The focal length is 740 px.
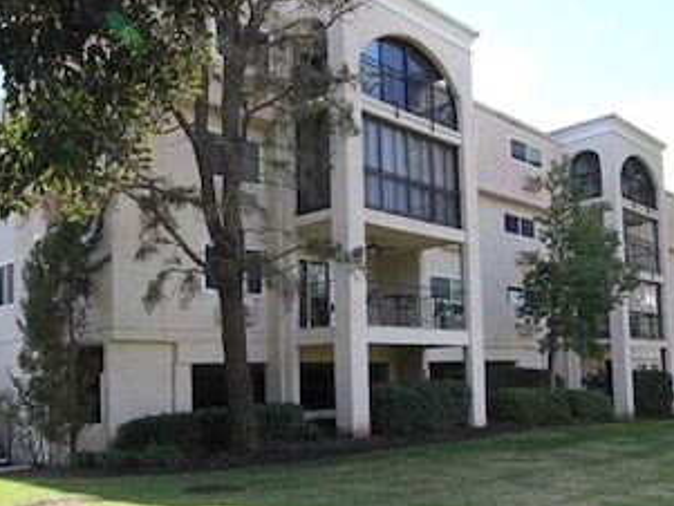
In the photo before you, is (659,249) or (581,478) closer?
(581,478)

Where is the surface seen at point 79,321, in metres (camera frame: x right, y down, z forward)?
(-5.37, 1.50, 16.08)

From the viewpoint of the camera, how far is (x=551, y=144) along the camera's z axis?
29.8 m

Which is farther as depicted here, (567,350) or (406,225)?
(567,350)

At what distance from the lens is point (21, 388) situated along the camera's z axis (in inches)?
643

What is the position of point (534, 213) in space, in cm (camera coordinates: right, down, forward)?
(768, -148, 2832)

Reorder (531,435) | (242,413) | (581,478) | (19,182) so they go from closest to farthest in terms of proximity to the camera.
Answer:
(19,182) < (581,478) < (242,413) < (531,435)

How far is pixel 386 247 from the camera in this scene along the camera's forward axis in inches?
860

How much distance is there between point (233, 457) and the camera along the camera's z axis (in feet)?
48.3

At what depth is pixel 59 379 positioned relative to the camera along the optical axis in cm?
1567

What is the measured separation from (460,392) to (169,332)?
7958 mm

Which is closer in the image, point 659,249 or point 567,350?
point 567,350

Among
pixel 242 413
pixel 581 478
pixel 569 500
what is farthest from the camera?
pixel 242 413

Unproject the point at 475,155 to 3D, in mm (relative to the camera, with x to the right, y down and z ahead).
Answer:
(4511, -3078, 23822)

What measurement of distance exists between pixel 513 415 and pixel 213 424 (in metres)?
9.78

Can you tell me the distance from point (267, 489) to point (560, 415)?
1474cm

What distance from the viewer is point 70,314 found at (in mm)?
16019

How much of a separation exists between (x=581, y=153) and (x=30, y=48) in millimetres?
28606

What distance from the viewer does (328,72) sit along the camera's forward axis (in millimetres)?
16851

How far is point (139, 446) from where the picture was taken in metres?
15.4

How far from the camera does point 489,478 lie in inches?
451

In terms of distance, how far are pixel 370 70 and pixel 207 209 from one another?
7191 millimetres

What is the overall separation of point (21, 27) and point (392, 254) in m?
19.2
